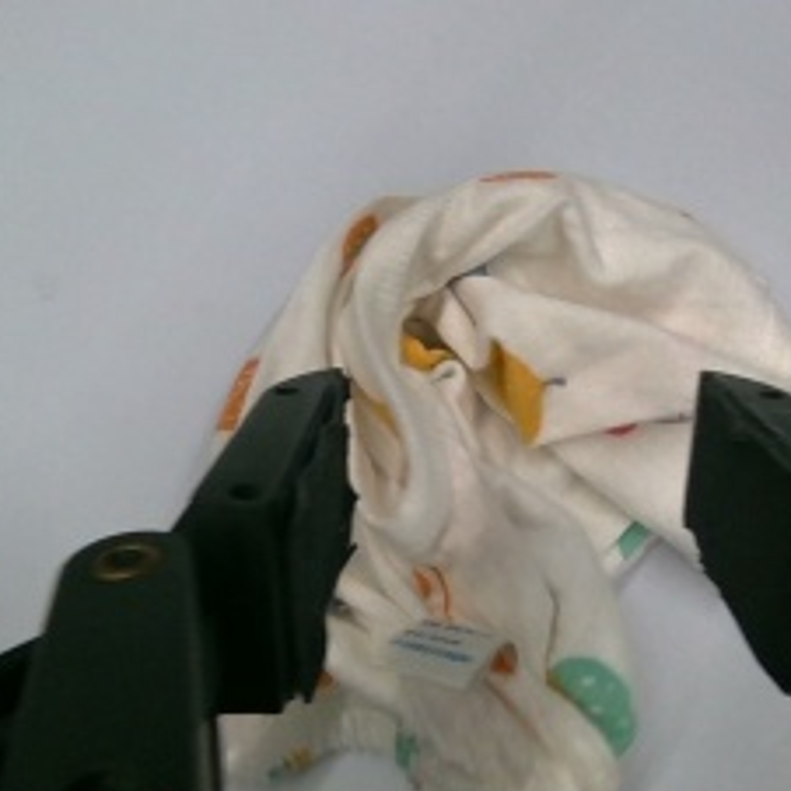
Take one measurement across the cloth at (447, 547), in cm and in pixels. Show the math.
Real size ≈ 14.8 cm
Opposite edges: (342, 746), (635, 196)
Apparent size = sqrt((635 - 342)^2 + (746 - 196)^2) = 623 px
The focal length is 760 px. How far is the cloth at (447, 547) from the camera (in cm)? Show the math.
Depth = focal length * real size / apparent size = 760 * 14.8 / 623 = 18.1 cm
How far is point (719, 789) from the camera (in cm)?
17.4
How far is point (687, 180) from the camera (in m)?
0.22
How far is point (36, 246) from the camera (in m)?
0.21
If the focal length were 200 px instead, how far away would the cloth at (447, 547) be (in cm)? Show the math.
Depth = focal length * real size / apparent size = 200 * 14.8 / 623 = 4.8 cm
